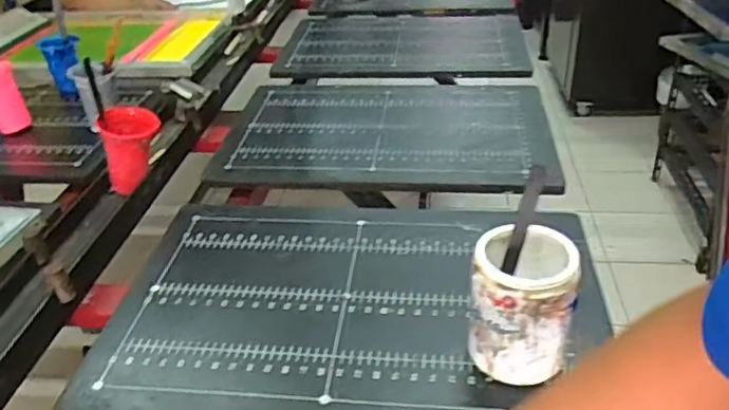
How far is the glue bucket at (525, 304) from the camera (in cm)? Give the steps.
Endpoints: (530, 224), (530, 385)
Actual size ≈ 16.5 cm
Size in pixels = 385 - 224 = 161 px
Focal length ≈ 620 px
Distance = focal length × actual size / size in pixels = 620 × 16.5 / 161 = 63.5 cm
